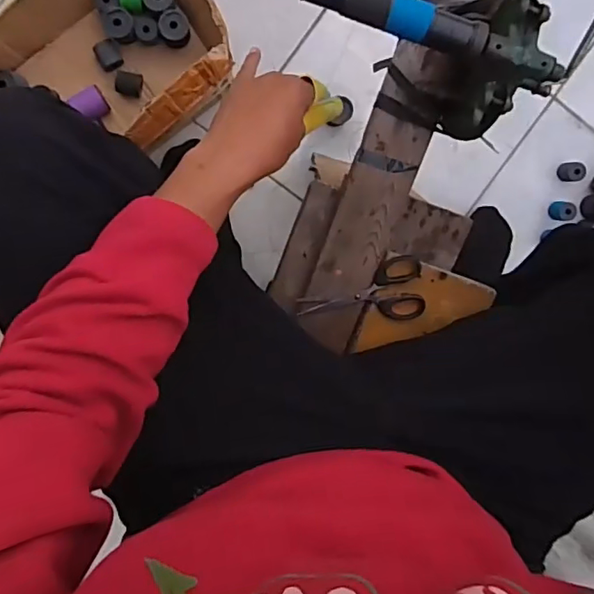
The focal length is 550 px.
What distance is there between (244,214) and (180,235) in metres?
0.479

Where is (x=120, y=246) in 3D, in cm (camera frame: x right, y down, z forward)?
(-13.2, -3.9, 41.3)

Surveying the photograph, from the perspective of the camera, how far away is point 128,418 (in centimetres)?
41.8

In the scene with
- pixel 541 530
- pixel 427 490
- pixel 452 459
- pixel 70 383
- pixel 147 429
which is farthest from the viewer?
pixel 452 459

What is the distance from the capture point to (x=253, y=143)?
0.456m

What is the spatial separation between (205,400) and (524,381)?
13.88 inches

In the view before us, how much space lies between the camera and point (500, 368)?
64.6 centimetres

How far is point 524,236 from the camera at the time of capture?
0.951 meters

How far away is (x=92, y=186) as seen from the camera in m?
0.449

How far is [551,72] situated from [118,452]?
1.514 ft

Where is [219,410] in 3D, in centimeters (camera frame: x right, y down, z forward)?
(-7.4, 10.6, 54.2)

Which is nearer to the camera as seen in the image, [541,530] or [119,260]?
[119,260]

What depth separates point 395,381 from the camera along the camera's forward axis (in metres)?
0.711

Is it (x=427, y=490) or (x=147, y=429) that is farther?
(x=147, y=429)

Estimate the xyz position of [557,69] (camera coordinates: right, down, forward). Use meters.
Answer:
(0.220, -0.192, 0.444)

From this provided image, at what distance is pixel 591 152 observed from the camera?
0.947m

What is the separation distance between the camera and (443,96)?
52.2 cm

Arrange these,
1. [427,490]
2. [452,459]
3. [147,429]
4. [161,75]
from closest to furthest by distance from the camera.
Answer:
[427,490] → [147,429] → [452,459] → [161,75]

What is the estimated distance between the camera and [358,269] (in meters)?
0.614

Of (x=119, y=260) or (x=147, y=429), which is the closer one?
(x=119, y=260)

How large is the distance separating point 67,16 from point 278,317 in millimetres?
590

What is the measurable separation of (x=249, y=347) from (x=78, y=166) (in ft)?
0.756

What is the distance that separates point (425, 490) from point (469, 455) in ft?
0.831
